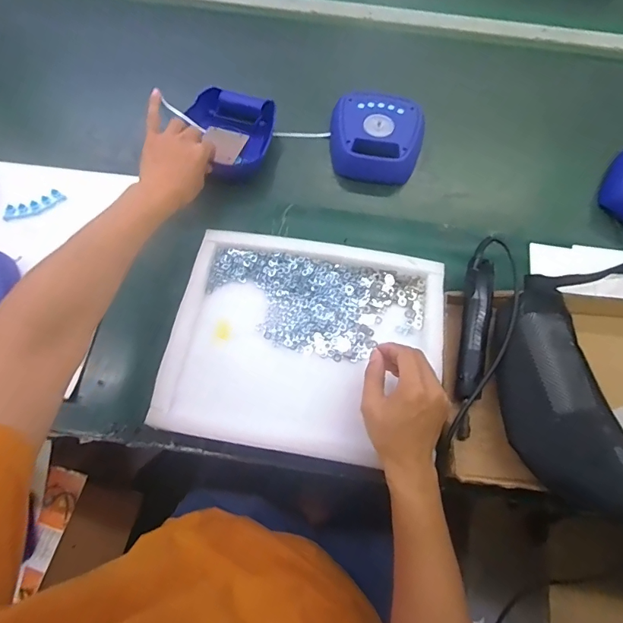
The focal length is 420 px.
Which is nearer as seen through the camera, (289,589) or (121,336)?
(289,589)

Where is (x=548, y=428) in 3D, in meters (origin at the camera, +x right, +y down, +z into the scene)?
(0.295, 0.146, 0.524)

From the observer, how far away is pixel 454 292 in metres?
0.606

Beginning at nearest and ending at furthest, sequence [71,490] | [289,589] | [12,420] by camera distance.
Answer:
1. [12,420]
2. [289,589]
3. [71,490]

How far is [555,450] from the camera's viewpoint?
0.507 m

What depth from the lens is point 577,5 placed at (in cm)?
101.4

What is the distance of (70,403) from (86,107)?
0.810 m

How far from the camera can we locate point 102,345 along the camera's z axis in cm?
60.0

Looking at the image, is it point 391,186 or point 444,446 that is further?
point 391,186

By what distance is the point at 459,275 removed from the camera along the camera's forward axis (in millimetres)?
620

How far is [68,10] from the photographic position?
90.2 cm

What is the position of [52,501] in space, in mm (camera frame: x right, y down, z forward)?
(-529, 388, 864)

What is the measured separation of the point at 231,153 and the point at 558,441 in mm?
636

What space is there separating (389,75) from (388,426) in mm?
768

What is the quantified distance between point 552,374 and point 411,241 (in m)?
0.274

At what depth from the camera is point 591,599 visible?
0.915 m

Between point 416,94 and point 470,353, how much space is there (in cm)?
58.4

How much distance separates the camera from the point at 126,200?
535mm

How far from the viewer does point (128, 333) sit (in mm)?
623

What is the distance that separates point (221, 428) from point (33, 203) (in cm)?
46.7

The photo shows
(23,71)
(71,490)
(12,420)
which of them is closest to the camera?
(12,420)

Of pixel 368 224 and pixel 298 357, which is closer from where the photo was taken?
pixel 298 357

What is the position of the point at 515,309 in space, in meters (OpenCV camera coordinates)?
(0.280, -0.003, 0.580)
